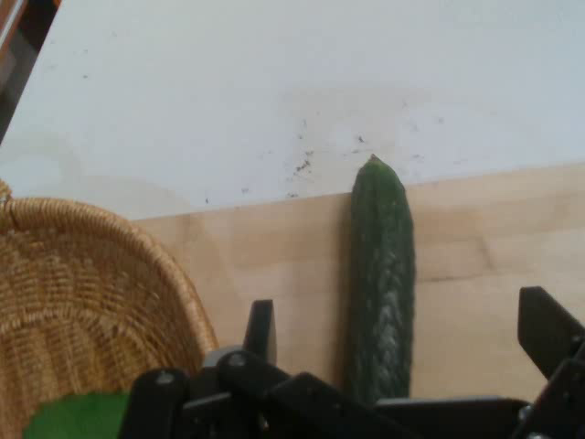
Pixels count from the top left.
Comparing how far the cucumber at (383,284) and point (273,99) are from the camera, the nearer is the cucumber at (383,284).
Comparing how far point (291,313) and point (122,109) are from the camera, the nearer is point (291,313).
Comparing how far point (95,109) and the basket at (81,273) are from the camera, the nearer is the basket at (81,273).
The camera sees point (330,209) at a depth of 38 cm.
